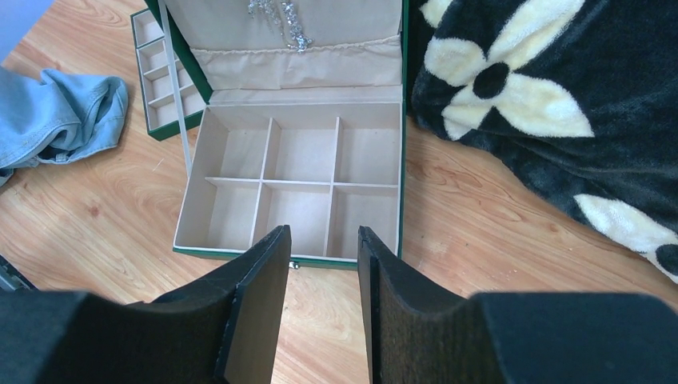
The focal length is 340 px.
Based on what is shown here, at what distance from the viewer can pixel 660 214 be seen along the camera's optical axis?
25.0cm

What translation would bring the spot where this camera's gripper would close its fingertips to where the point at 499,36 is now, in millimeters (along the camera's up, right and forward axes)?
(132, 126, 102)

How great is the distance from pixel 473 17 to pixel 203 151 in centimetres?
29.8

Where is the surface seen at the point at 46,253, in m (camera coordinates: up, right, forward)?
(-0.083, -0.381, 0.449)

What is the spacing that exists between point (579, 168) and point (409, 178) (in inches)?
6.51

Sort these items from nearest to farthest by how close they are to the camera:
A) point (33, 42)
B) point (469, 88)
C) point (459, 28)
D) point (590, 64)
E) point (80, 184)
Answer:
point (590, 64)
point (459, 28)
point (469, 88)
point (80, 184)
point (33, 42)

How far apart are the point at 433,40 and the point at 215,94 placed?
248 millimetres

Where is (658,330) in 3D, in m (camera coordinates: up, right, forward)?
(-0.013, 0.030, 0.031)

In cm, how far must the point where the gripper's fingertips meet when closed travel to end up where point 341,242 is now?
22.9

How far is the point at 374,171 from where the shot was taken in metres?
0.392

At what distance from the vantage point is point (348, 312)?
36.0 centimetres

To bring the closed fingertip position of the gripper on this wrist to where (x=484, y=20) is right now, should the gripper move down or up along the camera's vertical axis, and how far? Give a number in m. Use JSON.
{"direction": "up", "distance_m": 0.146}

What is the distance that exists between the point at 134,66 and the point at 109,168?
165 millimetres

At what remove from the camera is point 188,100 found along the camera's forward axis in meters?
0.472

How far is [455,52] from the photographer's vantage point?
0.916 ft

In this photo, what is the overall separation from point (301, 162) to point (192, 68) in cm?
15.5

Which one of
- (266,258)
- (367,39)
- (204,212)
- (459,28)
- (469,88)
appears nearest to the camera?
(266,258)

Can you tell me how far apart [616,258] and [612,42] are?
217 millimetres

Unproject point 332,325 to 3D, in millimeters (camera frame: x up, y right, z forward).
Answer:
(-142, -4, 359)

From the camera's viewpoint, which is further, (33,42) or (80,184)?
(33,42)

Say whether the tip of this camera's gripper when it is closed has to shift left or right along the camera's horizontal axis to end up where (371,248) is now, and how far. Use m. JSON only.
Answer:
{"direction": "right", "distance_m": 0.018}

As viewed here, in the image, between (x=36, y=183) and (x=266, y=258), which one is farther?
(x=36, y=183)

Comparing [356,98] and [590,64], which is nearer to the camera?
[590,64]

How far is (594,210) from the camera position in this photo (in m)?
0.286

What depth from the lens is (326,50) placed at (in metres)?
0.333

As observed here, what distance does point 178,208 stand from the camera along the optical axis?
1.418 feet

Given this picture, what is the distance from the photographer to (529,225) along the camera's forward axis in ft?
1.158
